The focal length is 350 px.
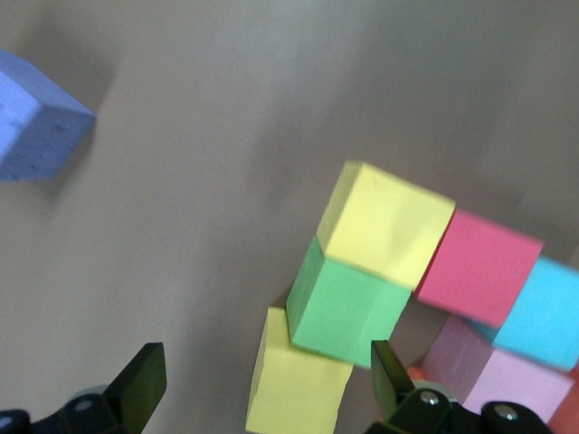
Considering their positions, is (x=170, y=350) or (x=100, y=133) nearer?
(x=100, y=133)

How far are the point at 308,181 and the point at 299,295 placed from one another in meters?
0.084

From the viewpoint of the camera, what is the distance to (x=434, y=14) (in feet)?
0.797

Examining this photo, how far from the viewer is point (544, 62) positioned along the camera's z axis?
0.818 feet

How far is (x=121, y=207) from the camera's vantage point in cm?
26.6

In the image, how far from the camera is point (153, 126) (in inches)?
10.03

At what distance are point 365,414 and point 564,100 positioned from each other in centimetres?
29.5

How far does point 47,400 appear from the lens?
296 mm

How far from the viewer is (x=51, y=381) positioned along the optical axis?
0.292 m

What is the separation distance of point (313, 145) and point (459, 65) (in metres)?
0.119

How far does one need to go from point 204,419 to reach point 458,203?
277 millimetres

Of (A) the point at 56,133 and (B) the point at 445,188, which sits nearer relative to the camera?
(A) the point at 56,133

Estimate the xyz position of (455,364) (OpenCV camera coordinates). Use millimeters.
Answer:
(119, 107, 253)

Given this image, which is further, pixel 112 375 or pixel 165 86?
pixel 112 375

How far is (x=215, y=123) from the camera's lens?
255 millimetres

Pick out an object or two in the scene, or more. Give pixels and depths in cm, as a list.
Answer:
- green block [348, 304]: 21.7 cm

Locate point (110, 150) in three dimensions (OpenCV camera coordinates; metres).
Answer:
(-0.134, -0.050, 0.258)

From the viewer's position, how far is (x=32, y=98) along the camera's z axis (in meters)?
0.192
